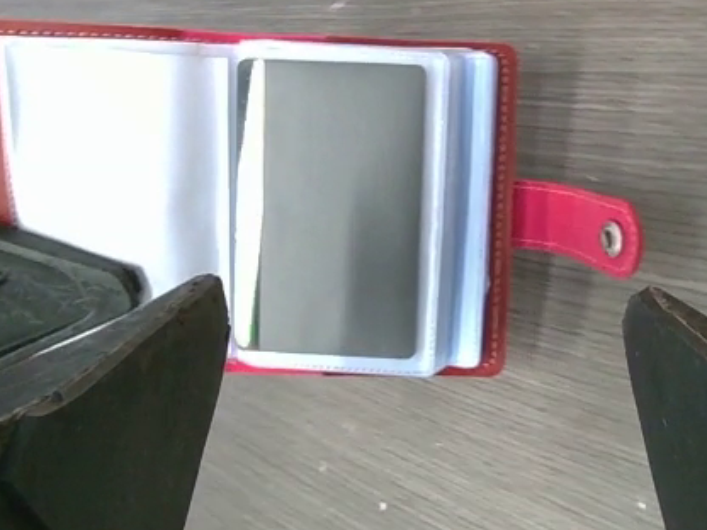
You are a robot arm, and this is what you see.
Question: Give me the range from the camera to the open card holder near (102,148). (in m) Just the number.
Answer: 0.210

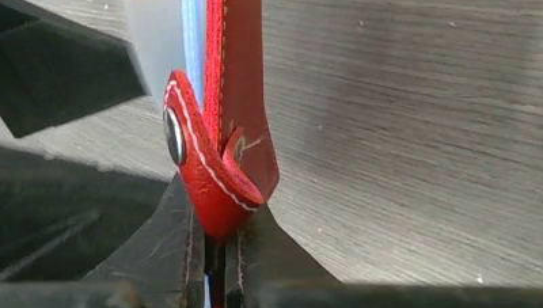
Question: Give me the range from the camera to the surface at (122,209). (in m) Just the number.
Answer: 0.159

